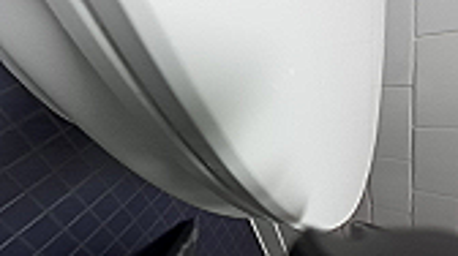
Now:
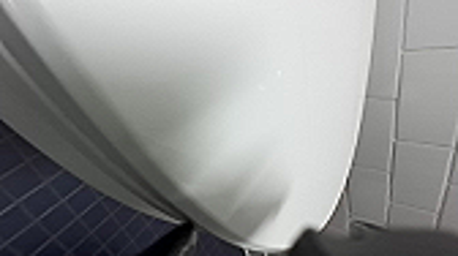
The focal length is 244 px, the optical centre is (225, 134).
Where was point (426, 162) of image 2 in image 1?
[448, 146]
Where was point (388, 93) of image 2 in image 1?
[404, 81]
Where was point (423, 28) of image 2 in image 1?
[435, 14]
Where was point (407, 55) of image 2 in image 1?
[420, 42]
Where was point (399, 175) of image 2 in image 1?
[421, 162]
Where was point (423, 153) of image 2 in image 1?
[444, 138]
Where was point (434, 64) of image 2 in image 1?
[449, 47]
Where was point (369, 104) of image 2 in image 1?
[385, 94]
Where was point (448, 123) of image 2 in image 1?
out of view
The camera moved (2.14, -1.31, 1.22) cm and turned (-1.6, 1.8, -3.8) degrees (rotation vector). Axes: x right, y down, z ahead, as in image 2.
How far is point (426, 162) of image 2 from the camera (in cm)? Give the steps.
In image 1: (448, 146)
Lens distortion: small
Without the rotation = (448, 146) rotated by (1.6, -1.8, 3.8) degrees = (433, 153)
Parallax in y = 153 − 162 = -9 px, too small to triangulate
Depth by eye ≈ 40.2 cm
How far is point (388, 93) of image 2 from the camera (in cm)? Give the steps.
In image 1: (404, 81)
Lens distortion: small
Without the rotation = (404, 81) rotated by (1.6, -1.8, 3.8) degrees = (397, 87)
Parallax in x = 397 − 388 = 9 px, too small to triangulate
Depth by eye ≈ 38.1 cm
